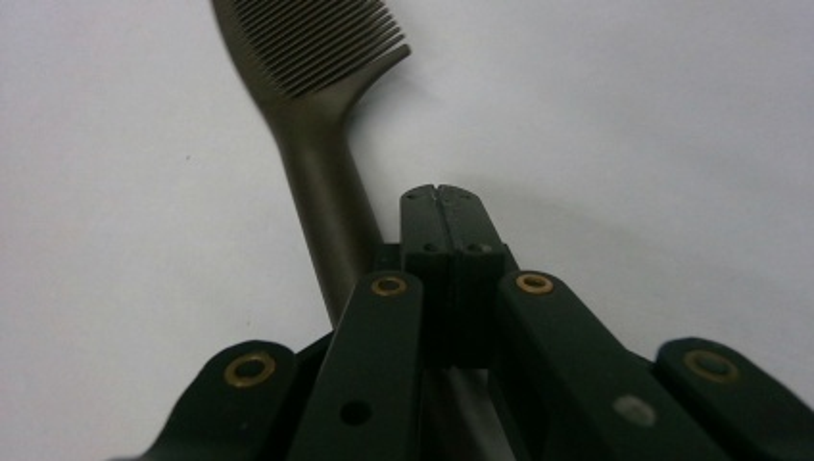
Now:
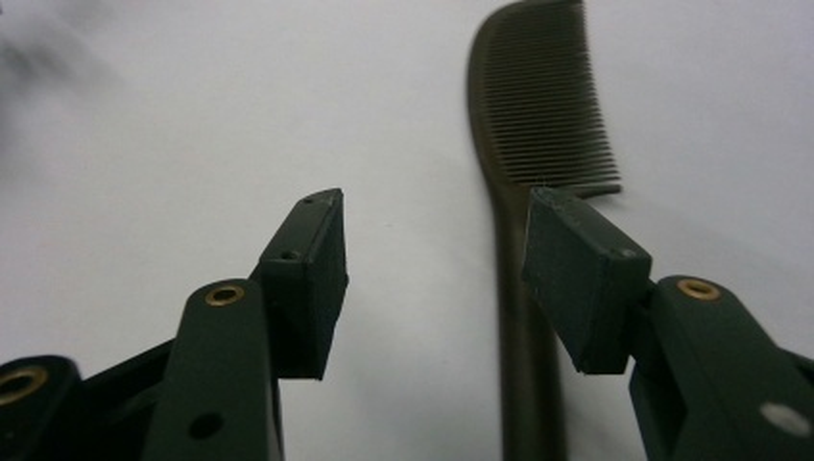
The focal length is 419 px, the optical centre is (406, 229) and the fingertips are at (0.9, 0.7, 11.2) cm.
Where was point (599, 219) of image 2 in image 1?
[313, 109]
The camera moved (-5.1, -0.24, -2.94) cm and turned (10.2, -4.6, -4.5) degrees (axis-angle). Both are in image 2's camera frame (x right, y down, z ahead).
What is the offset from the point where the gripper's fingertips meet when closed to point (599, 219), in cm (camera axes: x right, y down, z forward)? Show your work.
Same point in image 1: (313, 109)
Lens distortion: small
Corrected for the turn = (313, 109) rotated by (-10.2, 4.6, 4.5) degrees = (357, 182)
Disparity in x = 357 - 599 = -242 px
Pixels from centre = 357 - 406 = -49 px
Depth = (focal length * move right - pixels from centre * move ahead) / disparity = (419 * (-5.1) - (-49) * (-2.94)) / (-242) = (-2136.9 - 144.06) / (-242) = -2280.96 / (-242) = 9.4 cm
Right of the camera = (x - centre x) * depth / focal length = (599 - 406) * 9.4 / 419 = 4.3 cm
Down from the camera = (y - centre y) * depth / focal length = (219 - 229) * 9.4 / 419 = -0.2 cm
Offset = (right, down, depth) - fingertips = (4.3, -0.2, 9.4) - (0.9, 0.7, 11.2) = (3.4, -0.9, -1.8) cm
If I closed now, would that point be between the fingertips? maybe
